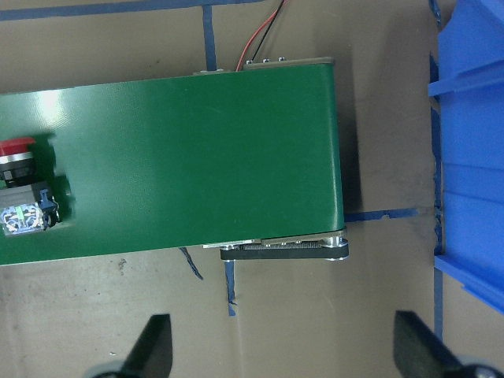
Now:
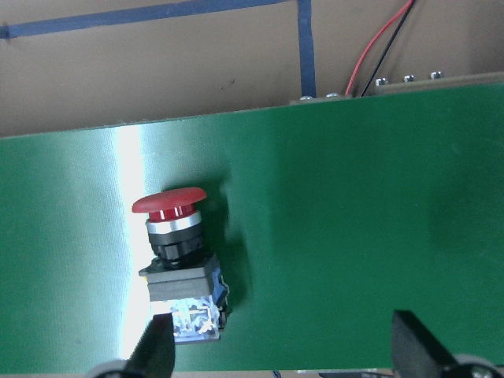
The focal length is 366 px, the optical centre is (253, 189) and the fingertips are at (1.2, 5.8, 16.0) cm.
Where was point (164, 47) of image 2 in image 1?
[105, 35]
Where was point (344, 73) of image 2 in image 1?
[235, 57]
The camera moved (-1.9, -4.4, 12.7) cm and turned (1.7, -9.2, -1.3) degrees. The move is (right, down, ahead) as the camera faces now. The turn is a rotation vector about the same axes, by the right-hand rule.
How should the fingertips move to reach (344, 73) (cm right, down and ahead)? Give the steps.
In image 1: (235, 57)
Lens distortion: small
Without the rotation = (235, 57) rotated by (-1.7, 9.2, 1.3) degrees = (297, 69)
Parallax in x = 297 − 344 = -47 px
Pixels from centre = 297 − 253 = 44 px
Depth = (focal length × move right − pixels from centre × move ahead) ÷ parallax = (366 × (-1.9) − 44 × 12.7) ÷ (-47) = (-695.4 − 558.8) ÷ (-47) = -1254.2 ÷ (-47) = 26.7 cm
Right of the camera = (x − centre x) × depth ÷ focal length = (344 − 253) × 26.7 ÷ 366 = 6.6 cm
Down from the camera = (y − centre y) × depth ÷ focal length = (73 − 189) × 26.7 ÷ 366 = -8.5 cm
From the fingertips = (right, down, depth) − fingertips = (6.6, -8.5, 26.7) − (1.2, 5.8, 16.0) = (5.4, -14.3, 10.7) cm
Between the fingers? no
